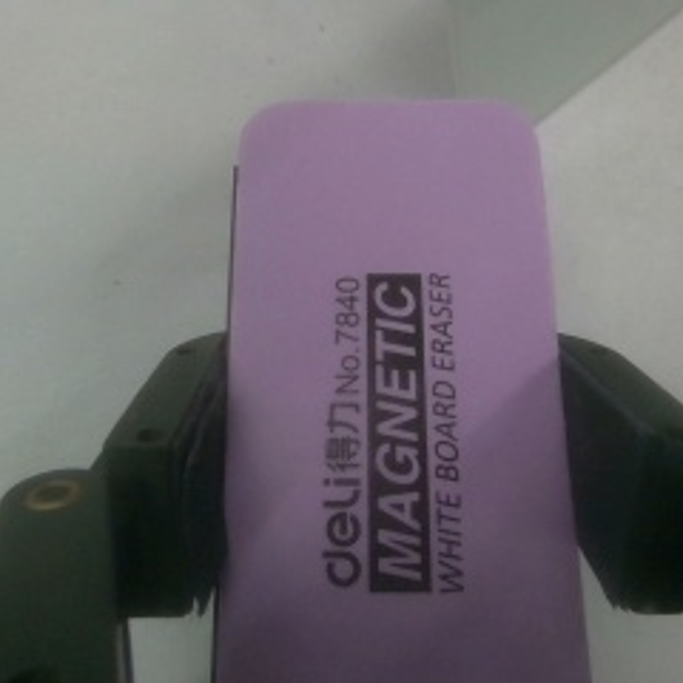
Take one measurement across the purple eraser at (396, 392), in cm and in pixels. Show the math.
Real size: about 4.3 cm
Endpoints: (229, 392), (559, 392)
Size in the image = 559 - 229 = 330 px
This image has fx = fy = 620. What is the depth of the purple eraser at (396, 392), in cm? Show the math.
Depth = focal length * real size / size in the image = 620 * 4.3 / 330 = 8.1 cm
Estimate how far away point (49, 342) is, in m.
0.154
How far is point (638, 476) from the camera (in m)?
0.068
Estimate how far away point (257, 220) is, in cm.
8.2
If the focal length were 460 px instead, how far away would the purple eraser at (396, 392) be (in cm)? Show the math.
Depth = focal length * real size / size in the image = 460 * 4.3 / 330 = 6.0 cm
